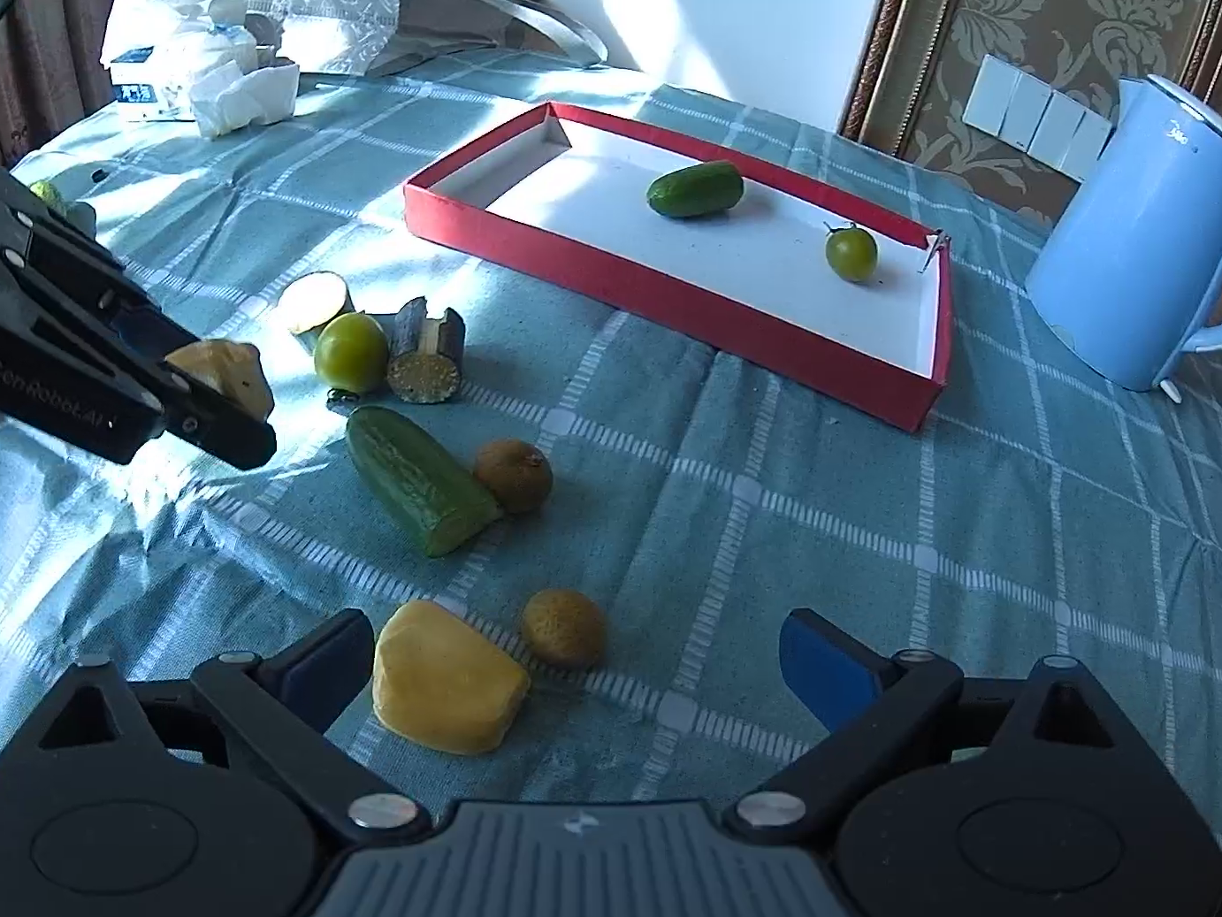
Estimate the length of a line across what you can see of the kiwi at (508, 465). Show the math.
Real size ≈ 3.1 cm
Opposite edges: (488, 443), (543, 503)
Size in pixels = √((543 − 488)² + (503 − 443)²) = 81 px
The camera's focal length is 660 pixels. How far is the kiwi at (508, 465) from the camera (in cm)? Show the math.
Distance from the camera = focal length × real size ÷ size in pixels = 660 × 3.1 ÷ 81 = 25.3 cm
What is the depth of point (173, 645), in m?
0.20
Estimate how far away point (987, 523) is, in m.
0.28
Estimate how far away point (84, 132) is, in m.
0.48
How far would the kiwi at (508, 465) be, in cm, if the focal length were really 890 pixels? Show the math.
Distance from the camera = focal length × real size ÷ size in pixels = 890 × 3.1 ÷ 81 = 34.1 cm
